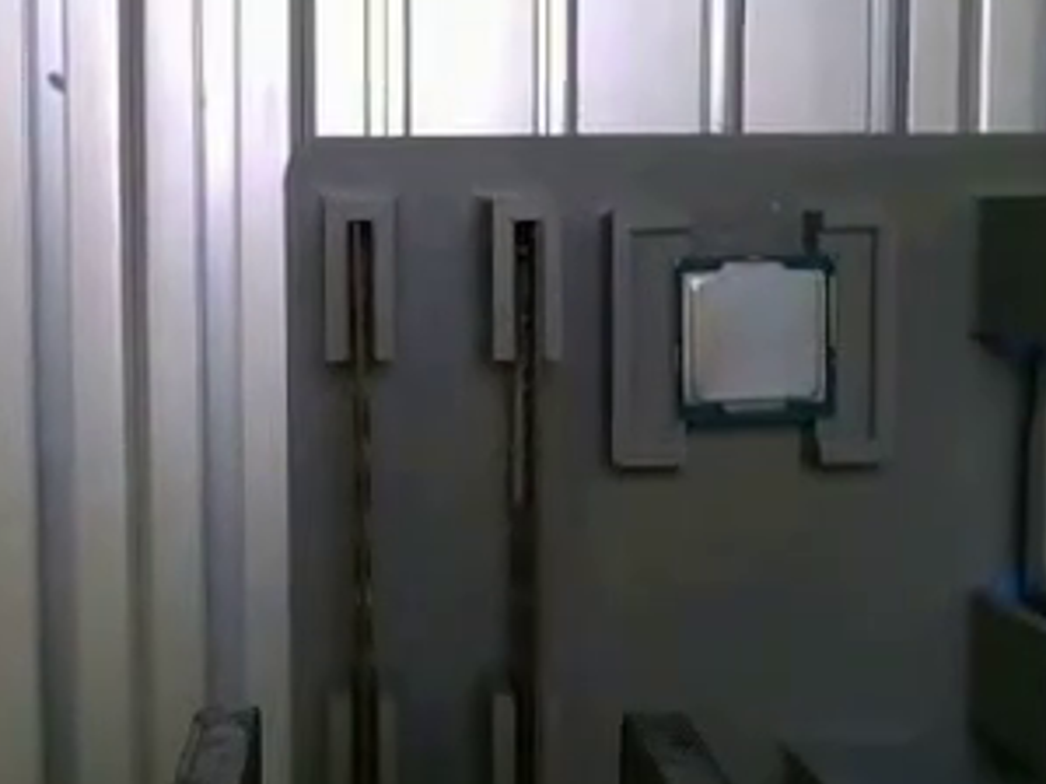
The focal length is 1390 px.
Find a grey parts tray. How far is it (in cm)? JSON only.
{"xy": [767, 575], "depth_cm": 32.1}
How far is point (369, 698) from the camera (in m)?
0.31
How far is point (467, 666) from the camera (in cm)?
32.1
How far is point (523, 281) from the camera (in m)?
0.30
